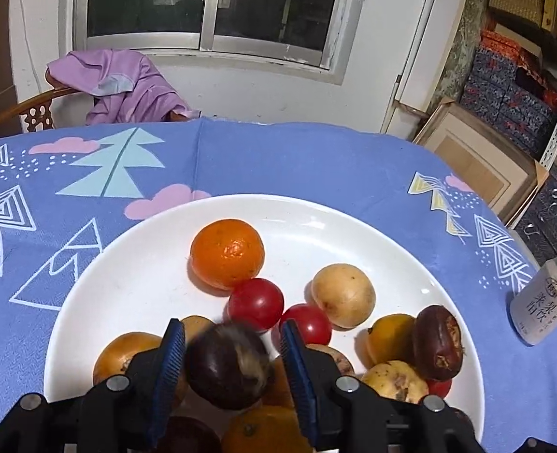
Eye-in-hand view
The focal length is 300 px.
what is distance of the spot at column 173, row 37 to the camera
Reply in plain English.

Along the camera's viewing axis, the spot at column 173, row 37 is 100 centimetres out.

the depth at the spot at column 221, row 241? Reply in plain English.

The z-distance from the camera to the spot at column 221, row 241 is 17 centimetres.

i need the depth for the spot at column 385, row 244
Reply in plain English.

The depth of the spot at column 385, row 244 is 23 centimetres.

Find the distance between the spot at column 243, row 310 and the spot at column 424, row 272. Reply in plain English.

The distance separating the spot at column 243, row 310 and the spot at column 424, row 272 is roughly 14 centimetres.

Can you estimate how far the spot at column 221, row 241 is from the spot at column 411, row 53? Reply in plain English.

The actual distance between the spot at column 411, row 53 and the spot at column 221, row 241 is close to 142 centimetres.

